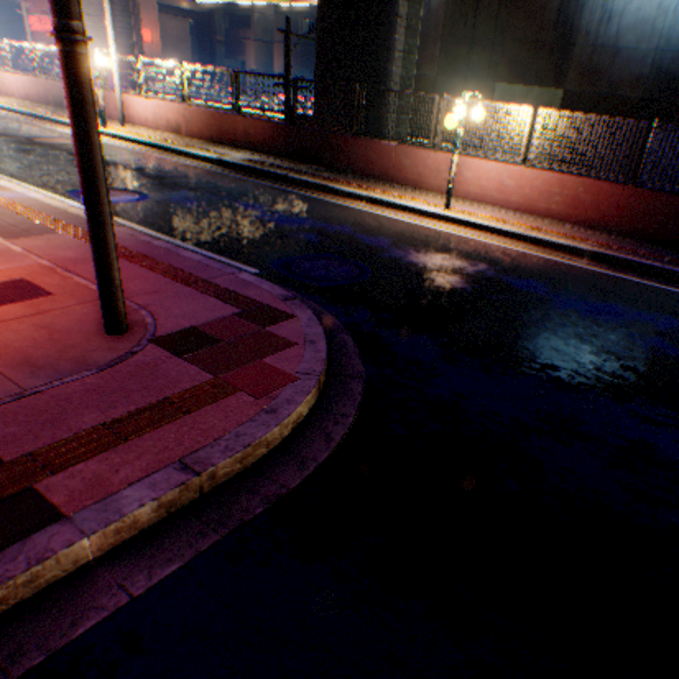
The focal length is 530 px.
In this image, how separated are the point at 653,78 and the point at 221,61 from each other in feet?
182

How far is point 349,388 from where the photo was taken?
4992 mm

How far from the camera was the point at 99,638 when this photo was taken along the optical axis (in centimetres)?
260

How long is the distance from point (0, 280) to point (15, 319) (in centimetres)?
121

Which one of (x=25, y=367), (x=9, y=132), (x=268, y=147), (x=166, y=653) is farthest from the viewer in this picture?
(x=9, y=132)

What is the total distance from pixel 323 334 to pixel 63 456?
274cm

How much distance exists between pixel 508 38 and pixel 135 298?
875 inches

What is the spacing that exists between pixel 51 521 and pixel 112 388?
148cm

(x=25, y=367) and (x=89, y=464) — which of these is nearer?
(x=89, y=464)

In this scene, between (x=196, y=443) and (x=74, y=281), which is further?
(x=74, y=281)

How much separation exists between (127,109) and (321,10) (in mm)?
8989

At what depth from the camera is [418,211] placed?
1241 centimetres

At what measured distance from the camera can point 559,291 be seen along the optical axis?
8.25 metres

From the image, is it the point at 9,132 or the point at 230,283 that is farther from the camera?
the point at 9,132

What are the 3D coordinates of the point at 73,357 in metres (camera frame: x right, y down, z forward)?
(-2.29, 0.19, 4.81)

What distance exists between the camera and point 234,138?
18507 millimetres

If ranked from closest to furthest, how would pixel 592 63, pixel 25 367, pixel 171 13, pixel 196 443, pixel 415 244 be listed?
pixel 196 443, pixel 25 367, pixel 415 244, pixel 592 63, pixel 171 13

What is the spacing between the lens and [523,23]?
21981 mm

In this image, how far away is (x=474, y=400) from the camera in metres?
4.96

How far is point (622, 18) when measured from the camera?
1970cm

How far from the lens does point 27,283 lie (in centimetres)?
632

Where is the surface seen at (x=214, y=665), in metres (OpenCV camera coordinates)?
(-0.61, 1.60, 2.48)

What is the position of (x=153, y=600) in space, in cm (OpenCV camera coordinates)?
(-99, 142, 281)
